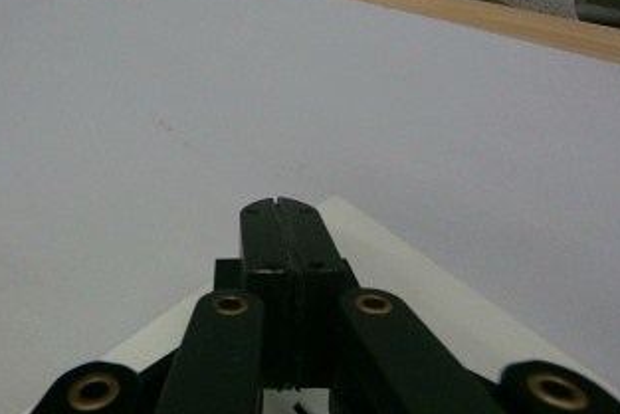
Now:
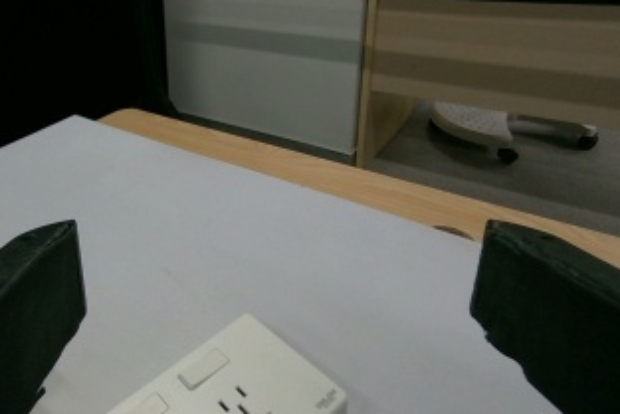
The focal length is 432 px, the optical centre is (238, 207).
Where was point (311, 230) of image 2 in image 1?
[416, 68]
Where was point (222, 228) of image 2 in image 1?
[260, 63]
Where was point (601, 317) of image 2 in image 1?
on the gripper
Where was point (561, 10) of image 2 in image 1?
out of view
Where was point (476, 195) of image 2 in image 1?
hidden
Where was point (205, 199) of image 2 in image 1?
[228, 23]
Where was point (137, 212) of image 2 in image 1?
[118, 41]
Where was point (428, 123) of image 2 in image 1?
hidden
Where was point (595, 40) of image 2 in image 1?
out of view
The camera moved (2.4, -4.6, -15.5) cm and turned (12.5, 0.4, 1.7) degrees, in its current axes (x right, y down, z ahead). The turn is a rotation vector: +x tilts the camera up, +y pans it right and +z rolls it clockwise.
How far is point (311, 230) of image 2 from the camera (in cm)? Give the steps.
In image 1: (416, 68)
Lens distortion: small
Corrected for the turn = (416, 68) rotated by (-12.5, -0.4, -1.7) degrees = (402, 162)
Shift in x = 402 − 311 = 91 px
Pixels from centre = 402 − 238 = 164 px
Depth = (focal length × move right − pixels from centre × move ahead) / shift = (432 × 2.4 − 164 × (-15.5)) / 91 = (1036.8 − (-2542)) / 91 = 3578.8 / 91 = 39.3 cm
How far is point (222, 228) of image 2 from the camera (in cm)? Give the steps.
In image 1: (260, 63)
Lens distortion: small
Corrected for the turn = (260, 63) rotated by (-12.5, -0.4, -1.7) degrees = (253, 162)
Shift in y = 162 − 228 = -66 px
Pixels from centre = 162 − 207 = -45 px
Depth = (focal length × move down − pixels from centre × move ahead) / shift = (432 × (-4.6) − (-45) × (-15.5)) / (-66) = (-1987.2 − 697.5) / (-66) = -2684.7 / (-66) = 40.7 cm
